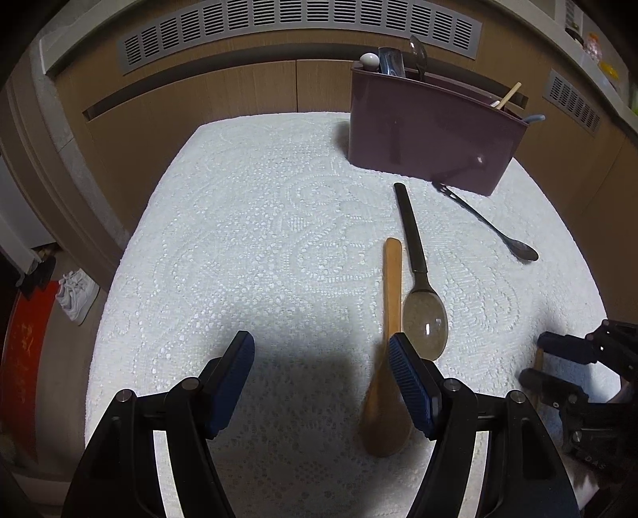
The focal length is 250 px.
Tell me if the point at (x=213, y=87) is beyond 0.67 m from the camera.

no

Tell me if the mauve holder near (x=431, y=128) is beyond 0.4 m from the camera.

no

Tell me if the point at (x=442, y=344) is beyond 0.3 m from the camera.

no

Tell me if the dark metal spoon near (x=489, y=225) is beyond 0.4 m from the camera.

no

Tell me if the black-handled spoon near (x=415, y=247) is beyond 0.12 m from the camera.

yes

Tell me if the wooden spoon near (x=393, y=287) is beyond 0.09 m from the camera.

yes

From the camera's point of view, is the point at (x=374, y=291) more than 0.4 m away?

no

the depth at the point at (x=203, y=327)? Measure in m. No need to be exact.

0.14

